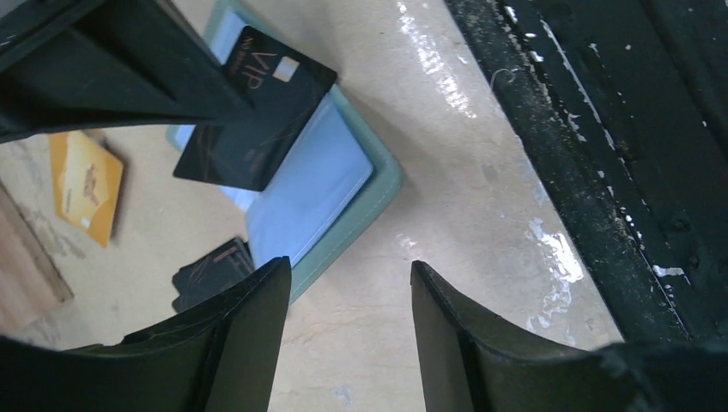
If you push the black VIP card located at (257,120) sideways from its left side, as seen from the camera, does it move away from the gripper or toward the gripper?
toward the gripper
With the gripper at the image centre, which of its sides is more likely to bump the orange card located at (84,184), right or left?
left
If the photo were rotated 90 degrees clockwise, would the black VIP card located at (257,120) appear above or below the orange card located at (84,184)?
below
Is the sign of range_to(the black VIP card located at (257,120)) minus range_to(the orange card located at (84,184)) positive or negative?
negative
